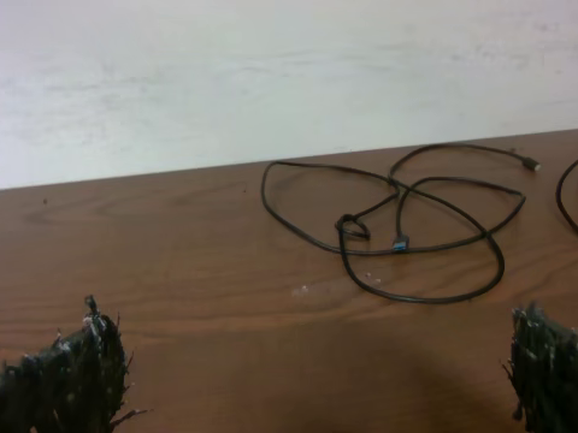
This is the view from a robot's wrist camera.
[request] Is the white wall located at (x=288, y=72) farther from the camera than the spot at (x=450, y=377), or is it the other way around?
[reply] The white wall located at (x=288, y=72)
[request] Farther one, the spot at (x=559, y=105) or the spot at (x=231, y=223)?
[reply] The spot at (x=559, y=105)
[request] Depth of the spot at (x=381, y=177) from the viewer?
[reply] 52.1cm
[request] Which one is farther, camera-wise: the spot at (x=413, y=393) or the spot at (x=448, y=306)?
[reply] The spot at (x=448, y=306)
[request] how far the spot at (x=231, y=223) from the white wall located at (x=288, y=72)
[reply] 23.4cm
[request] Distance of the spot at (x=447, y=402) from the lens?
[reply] 24.7cm
